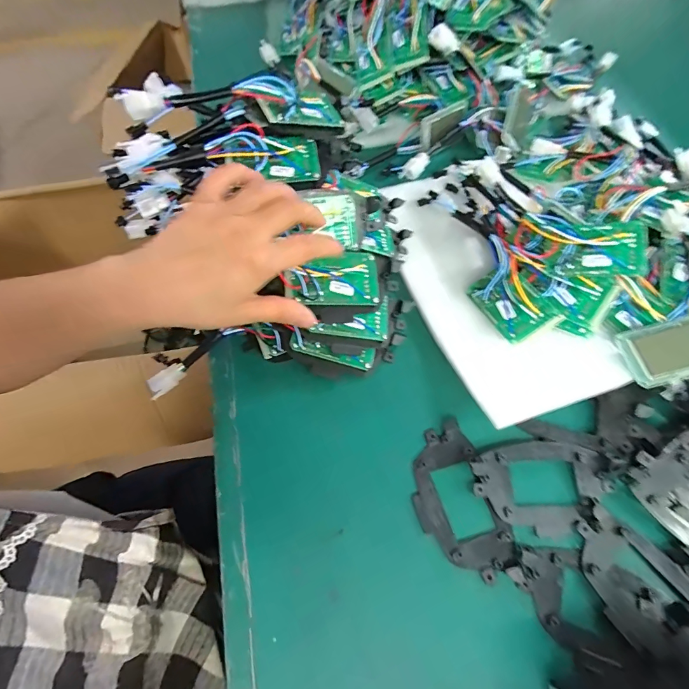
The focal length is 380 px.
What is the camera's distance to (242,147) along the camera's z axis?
334mm

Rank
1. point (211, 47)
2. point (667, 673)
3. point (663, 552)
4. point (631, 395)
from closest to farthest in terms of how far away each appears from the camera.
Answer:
point (667, 673) < point (663, 552) < point (631, 395) < point (211, 47)

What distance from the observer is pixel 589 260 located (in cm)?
34.2

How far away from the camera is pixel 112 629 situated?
272 millimetres

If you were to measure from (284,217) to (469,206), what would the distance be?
0.24m

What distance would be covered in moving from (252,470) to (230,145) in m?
0.28

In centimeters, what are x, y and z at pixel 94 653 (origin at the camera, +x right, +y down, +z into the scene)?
(-16.6, 20.5, 25.2)

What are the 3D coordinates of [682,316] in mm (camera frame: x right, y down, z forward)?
(302, -25, 338)

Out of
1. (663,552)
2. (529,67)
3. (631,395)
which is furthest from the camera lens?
(529,67)

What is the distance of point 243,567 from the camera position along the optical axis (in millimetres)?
284

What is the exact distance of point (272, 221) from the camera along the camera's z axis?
270mm

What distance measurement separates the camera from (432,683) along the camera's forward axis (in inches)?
10.58

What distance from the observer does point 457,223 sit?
42.0 centimetres

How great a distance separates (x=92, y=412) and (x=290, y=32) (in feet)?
2.37

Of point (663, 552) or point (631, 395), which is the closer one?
point (663, 552)

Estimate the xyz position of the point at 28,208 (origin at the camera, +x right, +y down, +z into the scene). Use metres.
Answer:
(-0.810, -0.348, 0.973)

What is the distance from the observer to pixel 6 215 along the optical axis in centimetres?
95.4

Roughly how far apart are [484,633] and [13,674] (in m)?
0.29

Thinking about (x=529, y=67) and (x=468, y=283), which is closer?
(x=468, y=283)

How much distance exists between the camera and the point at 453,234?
41.8 cm

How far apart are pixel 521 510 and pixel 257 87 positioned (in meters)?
0.42

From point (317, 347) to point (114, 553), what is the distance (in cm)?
22.5

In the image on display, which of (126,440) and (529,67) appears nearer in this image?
(529,67)
